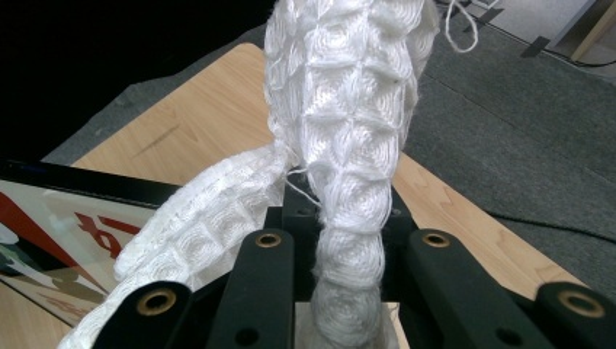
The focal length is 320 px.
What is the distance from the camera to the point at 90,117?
1.251 metres

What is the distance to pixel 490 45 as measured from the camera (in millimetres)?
1331

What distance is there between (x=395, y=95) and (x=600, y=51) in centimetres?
167.0

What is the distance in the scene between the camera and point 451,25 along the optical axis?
1.424 meters

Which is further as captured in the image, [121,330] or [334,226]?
[334,226]

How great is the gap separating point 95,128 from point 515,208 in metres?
1.665

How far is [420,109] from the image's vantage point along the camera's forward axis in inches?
48.68

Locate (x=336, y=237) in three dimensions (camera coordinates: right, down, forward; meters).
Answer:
(0.007, 0.015, 0.073)

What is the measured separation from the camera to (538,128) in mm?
1127

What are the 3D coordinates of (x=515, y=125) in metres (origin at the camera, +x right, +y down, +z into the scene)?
(0.761, -0.177, 1.147)

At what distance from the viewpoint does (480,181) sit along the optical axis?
107.0cm

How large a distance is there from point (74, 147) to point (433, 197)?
1493 mm

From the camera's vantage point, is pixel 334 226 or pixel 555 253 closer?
pixel 334 226

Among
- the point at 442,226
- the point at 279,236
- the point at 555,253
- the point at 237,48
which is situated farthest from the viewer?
the point at 555,253

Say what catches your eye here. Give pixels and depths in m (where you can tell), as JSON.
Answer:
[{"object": "cloth", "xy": [349, 109], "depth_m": 0.072}, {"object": "board", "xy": [66, 211]}]

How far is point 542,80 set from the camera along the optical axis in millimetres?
1217

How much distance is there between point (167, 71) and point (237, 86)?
94.4 cm

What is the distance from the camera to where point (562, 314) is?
52 millimetres
